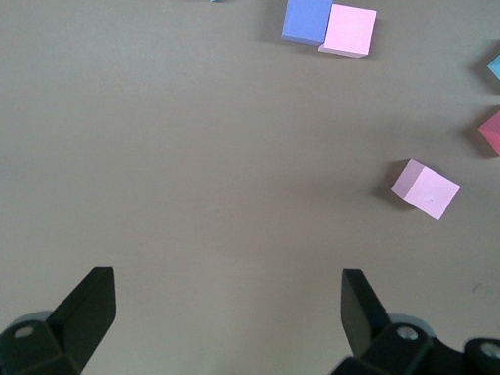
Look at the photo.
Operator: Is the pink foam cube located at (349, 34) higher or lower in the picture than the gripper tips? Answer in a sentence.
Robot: In the picture, the pink foam cube located at (349, 34) appears higher than the gripper tips.
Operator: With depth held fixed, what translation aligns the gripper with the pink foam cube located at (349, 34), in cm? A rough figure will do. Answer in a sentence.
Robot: Move 14 cm right and 18 cm up to align with the pink foam cube located at (349, 34).
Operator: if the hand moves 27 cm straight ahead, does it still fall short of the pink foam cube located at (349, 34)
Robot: yep
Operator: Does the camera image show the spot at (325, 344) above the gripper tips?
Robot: Nope.
